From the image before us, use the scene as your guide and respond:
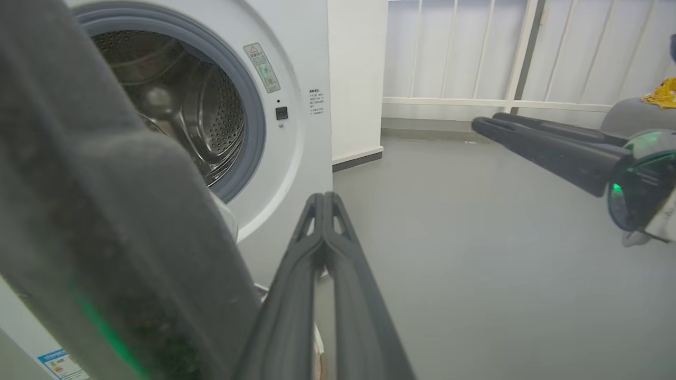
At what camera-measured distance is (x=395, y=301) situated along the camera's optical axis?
664 mm

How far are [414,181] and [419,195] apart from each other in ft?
0.383

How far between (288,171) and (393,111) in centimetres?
161.5

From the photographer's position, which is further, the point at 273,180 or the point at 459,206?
the point at 459,206

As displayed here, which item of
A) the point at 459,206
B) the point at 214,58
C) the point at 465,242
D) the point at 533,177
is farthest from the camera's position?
the point at 533,177

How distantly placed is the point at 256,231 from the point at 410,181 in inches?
33.74

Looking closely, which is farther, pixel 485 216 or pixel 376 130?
pixel 376 130

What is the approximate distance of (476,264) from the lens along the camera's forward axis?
30.08 inches

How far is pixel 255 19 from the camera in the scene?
0.398 meters

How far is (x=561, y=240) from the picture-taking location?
33.10 inches

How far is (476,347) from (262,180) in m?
0.590

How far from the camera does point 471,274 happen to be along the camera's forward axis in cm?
73.3

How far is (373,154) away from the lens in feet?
4.674

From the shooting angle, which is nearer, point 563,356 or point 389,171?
point 563,356

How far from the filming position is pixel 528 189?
112.9cm

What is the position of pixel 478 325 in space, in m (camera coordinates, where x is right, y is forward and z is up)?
(0.339, 0.601, -0.339)

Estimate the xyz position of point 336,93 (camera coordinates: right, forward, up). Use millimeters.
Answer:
(2, 1165, 405)

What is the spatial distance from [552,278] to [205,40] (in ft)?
3.275

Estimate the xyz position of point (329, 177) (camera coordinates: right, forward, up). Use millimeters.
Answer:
(-13, 579, 12)

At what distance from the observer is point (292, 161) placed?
53.2 cm

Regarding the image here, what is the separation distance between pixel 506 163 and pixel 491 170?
0.132m

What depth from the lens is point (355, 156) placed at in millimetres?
1360

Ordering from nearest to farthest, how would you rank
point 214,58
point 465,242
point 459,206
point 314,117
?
point 214,58 → point 314,117 → point 465,242 → point 459,206
